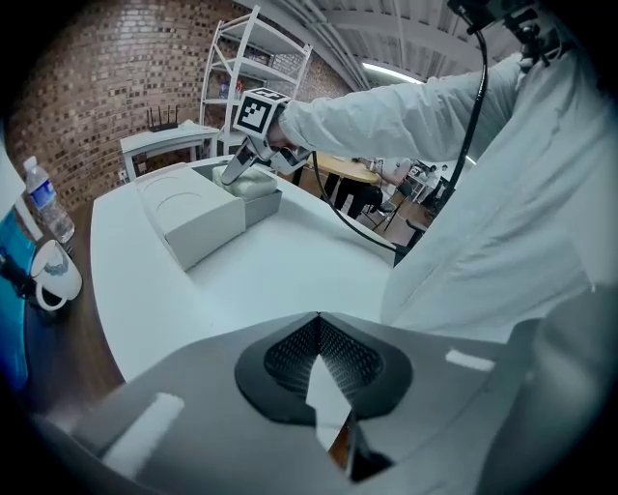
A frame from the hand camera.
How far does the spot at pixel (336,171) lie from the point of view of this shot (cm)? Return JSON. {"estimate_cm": 88.5}
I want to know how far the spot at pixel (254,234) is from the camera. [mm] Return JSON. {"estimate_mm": 291}
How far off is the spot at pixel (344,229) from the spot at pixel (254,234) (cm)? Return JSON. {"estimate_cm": 23.2}
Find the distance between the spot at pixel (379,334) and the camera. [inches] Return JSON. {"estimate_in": 2.8}
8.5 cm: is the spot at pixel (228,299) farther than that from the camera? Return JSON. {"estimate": true}
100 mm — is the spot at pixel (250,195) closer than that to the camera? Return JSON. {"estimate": false}
